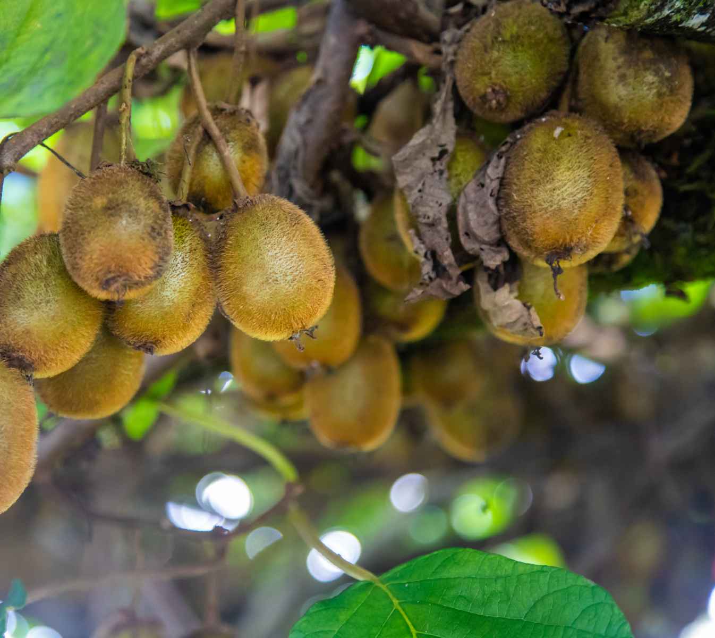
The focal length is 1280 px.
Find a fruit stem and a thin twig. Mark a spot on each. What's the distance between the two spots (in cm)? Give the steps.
Fruit stem: pixel (214, 128), depth ≈ 48.8 cm
Thin twig: pixel (121, 577), depth ≈ 65.6 cm
Gap across the image ≈ 21.5 cm
Depth gap = 65.6 − 48.8 = 16.8 cm
Total distance = √(gap across the image² + depth gap²) = √(21.5² + 16.8²) = 27.3 cm
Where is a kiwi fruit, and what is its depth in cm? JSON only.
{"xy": [561, 192], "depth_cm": 49.0}
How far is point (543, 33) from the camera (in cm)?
51.7
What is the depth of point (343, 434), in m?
0.641
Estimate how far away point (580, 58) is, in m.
0.517
